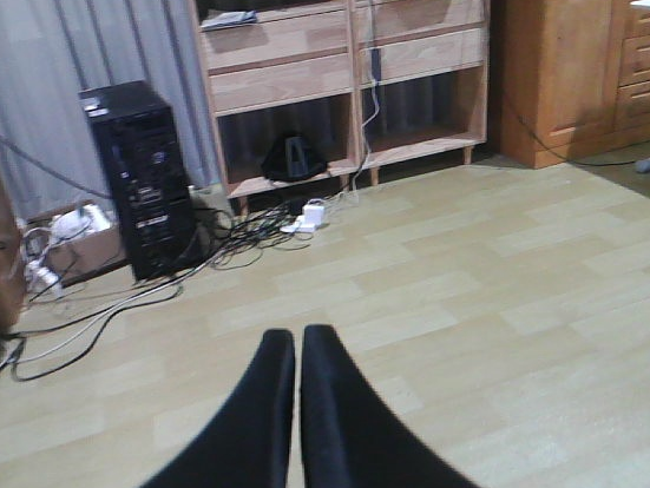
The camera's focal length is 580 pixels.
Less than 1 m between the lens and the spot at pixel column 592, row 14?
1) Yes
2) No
2)
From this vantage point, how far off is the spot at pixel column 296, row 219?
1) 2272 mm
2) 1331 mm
1)
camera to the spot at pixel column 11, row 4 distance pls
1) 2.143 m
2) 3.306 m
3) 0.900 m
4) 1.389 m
1)
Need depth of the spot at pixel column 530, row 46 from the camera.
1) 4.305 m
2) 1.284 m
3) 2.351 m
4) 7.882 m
3)
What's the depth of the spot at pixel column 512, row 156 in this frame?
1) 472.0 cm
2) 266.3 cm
2)
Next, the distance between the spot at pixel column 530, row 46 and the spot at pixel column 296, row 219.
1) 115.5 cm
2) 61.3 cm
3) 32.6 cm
1)
